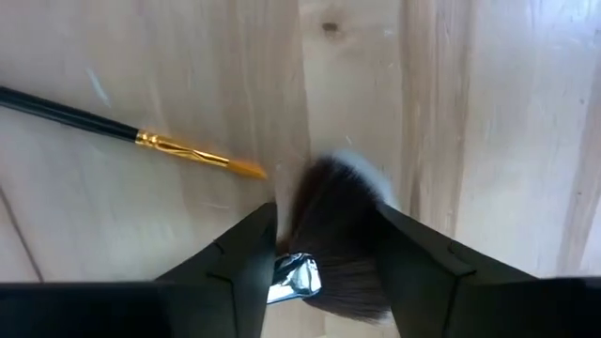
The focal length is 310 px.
Would the thin dark-handled brush seen at (20, 101) be on the right or left hand side of a person looking over the camera's shoulder?
(A) left
(B) right
-> (A) left
Which would be the incorrect pick if the instruction was 'take the one on the left in this view', the wide-bristled brush seen at (343, 187) or the thin dark-handled brush seen at (20, 101)?
(A) the thin dark-handled brush
(B) the wide-bristled brush
-> (B) the wide-bristled brush
